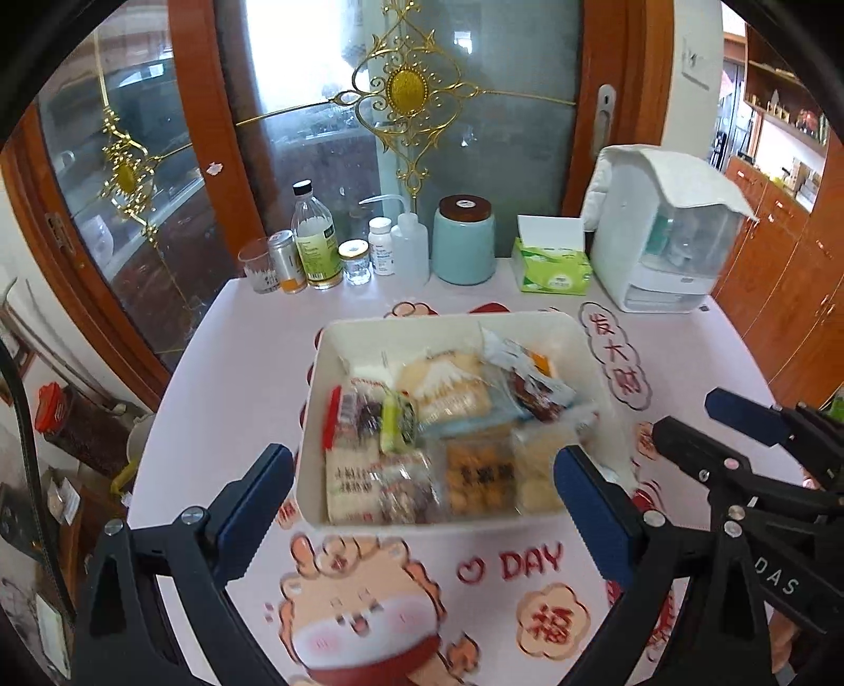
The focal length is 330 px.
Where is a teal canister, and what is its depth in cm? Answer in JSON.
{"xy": [463, 242], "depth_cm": 48.6}
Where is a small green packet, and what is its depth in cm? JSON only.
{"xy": [398, 421], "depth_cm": 31.5}
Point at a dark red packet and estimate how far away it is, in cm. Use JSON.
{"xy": [538, 398], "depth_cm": 34.8}
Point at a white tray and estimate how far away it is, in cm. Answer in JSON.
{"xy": [316, 369], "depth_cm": 33.9}
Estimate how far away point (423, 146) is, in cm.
46.4
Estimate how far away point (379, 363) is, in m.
0.43
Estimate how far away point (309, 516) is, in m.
0.26
